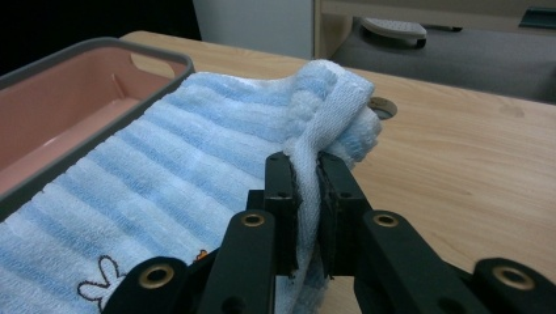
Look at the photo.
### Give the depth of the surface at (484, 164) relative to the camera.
Maybe 0.284 m.

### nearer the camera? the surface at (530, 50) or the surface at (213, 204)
The surface at (213, 204) is in front.

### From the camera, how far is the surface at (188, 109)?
0.179 m, roughly.

